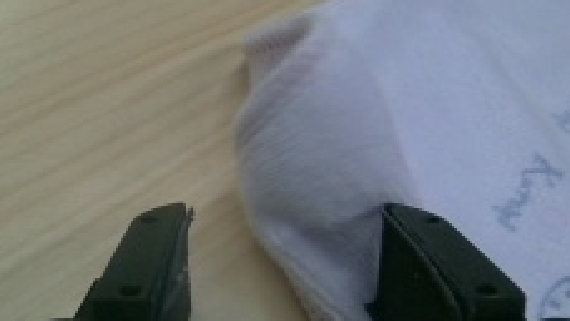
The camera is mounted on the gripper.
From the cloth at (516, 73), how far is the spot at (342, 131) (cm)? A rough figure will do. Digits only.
11
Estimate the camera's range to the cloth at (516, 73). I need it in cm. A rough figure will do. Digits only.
20
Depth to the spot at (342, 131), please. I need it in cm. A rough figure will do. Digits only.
11
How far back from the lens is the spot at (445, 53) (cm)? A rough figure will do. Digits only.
19
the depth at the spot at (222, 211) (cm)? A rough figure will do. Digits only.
12
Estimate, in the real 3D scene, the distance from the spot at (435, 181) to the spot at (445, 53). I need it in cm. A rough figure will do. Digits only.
6
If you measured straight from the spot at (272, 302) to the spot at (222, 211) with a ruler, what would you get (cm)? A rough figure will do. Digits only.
3
